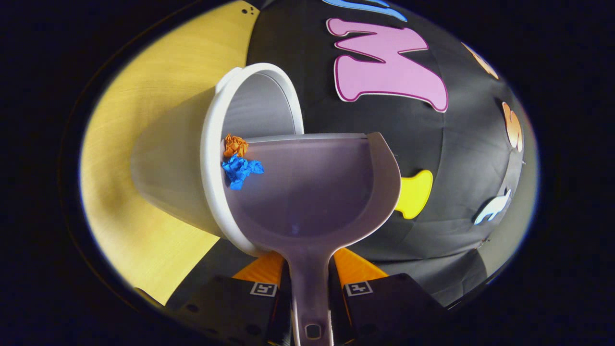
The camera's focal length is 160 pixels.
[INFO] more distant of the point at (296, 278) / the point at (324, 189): The point at (324, 189)
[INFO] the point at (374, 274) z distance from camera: 72 millimeters
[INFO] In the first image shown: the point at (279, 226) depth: 155 millimeters
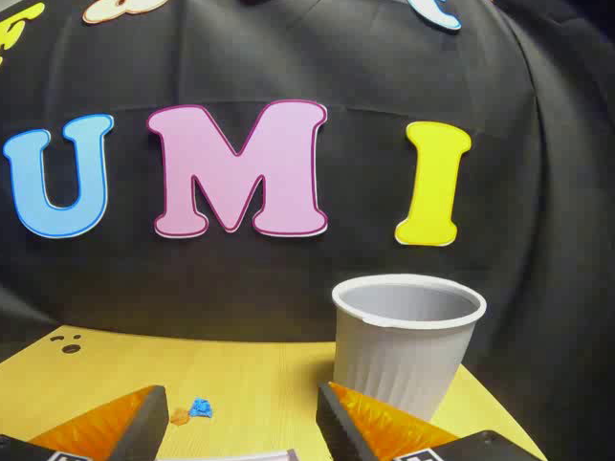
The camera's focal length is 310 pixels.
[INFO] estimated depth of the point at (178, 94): 541 millimeters
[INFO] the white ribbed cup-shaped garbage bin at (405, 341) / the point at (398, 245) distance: 372 millimeters
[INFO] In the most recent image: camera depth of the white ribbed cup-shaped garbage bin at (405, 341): 321 millimeters
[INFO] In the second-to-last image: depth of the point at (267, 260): 99 millimeters
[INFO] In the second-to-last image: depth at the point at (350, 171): 172 millimeters
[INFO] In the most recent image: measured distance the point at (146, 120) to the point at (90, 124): 132 millimeters
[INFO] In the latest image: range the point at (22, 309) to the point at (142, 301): 390 millimeters
